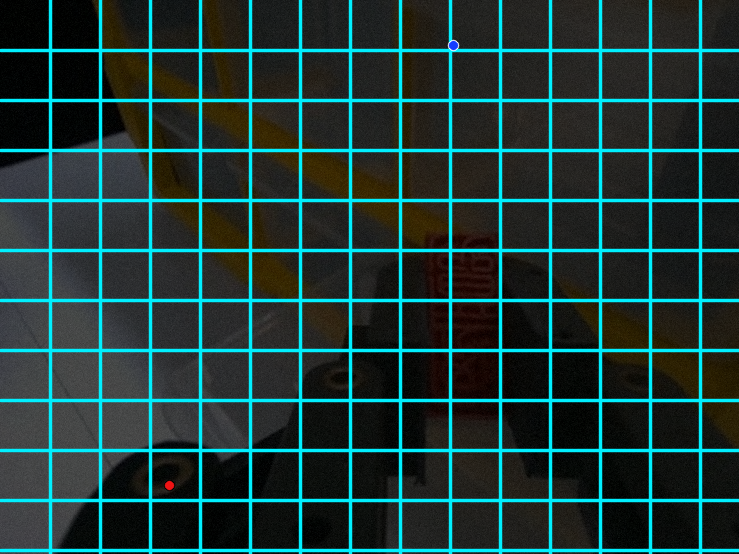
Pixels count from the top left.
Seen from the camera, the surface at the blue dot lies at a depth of 137 mm.
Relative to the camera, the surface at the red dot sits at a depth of 59 mm.
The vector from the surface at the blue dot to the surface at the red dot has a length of 126 mm.
